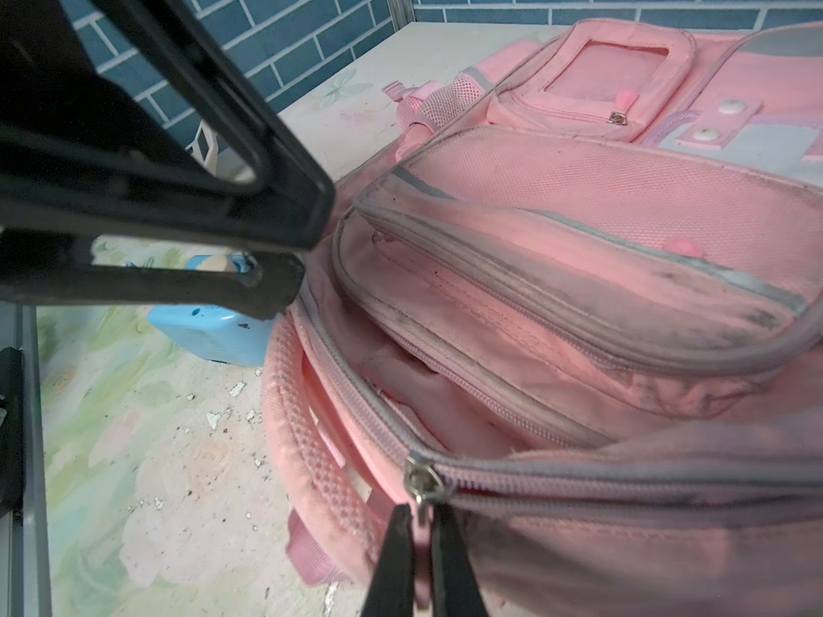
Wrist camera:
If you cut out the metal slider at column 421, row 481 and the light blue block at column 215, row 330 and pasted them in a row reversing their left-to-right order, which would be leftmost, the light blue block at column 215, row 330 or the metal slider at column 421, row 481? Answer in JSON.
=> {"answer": "the metal slider"}
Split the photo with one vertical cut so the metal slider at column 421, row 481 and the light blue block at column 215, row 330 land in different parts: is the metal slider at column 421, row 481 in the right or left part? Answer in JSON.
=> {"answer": "right"}
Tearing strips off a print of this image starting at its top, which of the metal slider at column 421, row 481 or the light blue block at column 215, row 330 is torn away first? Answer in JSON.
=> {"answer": "the light blue block"}
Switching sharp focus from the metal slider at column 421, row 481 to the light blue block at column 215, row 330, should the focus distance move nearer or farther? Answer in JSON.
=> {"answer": "farther"}
